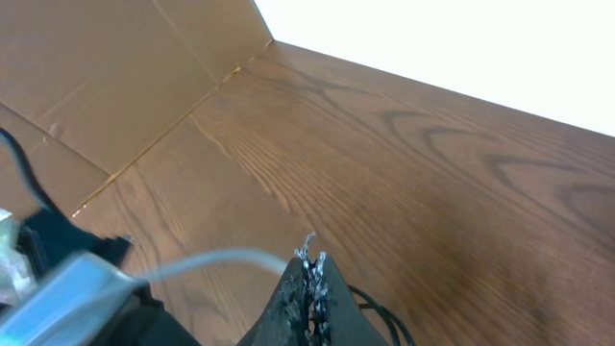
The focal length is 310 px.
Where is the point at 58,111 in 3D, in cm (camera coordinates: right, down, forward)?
(-56.2, -13.6, 70.4)

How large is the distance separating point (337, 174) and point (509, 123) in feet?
0.907

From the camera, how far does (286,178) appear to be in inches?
23.20

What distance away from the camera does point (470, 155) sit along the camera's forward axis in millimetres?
466

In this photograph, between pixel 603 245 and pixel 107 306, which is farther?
pixel 603 245

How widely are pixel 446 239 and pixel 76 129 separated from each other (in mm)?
827

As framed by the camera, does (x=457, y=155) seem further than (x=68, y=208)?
No

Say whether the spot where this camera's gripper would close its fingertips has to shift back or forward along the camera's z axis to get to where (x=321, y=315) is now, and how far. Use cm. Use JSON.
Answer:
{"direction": "back", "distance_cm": 3.0}

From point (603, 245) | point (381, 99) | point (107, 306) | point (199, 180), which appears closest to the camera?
point (107, 306)

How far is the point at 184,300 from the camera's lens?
1.712ft

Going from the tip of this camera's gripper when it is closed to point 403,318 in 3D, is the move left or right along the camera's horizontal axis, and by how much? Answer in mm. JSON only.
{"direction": "right", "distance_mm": 120}

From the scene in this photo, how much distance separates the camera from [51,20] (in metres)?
0.631

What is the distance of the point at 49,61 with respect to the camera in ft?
2.154

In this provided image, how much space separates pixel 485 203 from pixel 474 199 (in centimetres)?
1.5

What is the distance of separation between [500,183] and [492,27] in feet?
0.688

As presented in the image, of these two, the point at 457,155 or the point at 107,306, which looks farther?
the point at 457,155

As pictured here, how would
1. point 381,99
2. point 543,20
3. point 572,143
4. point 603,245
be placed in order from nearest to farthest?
point 603,245 < point 543,20 < point 572,143 < point 381,99

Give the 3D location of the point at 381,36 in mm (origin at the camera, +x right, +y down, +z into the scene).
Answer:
(147, -257, 588)

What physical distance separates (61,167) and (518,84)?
3.167 feet

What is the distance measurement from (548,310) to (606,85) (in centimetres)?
27.1

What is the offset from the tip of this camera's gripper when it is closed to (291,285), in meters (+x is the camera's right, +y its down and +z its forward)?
(-0.003, -0.006, -0.016)

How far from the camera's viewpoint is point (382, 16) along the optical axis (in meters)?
0.548

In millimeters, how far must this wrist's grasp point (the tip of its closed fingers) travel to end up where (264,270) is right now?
422

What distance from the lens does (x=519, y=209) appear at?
1.299 feet

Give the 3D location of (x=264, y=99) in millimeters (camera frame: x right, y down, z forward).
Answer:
(-99, -179, 775)

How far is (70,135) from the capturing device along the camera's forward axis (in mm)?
739

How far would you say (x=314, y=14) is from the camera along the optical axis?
2.289 feet
